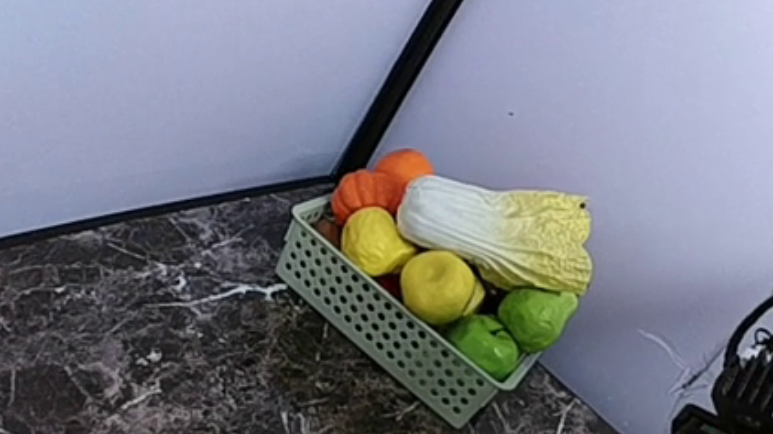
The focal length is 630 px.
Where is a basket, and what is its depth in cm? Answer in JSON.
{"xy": [365, 312], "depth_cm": 63.9}
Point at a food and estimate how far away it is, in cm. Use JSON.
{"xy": [519, 237], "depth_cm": 62.2}
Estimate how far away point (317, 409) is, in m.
0.564
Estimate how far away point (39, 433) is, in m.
0.382
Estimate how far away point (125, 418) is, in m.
0.438
